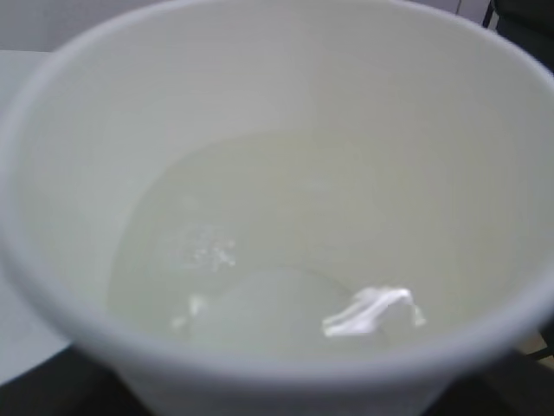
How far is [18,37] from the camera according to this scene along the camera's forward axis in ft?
1.893

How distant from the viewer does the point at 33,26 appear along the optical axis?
0.570 meters

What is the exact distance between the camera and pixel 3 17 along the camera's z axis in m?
0.564

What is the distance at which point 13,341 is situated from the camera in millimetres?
223

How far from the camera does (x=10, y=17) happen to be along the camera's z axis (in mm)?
563
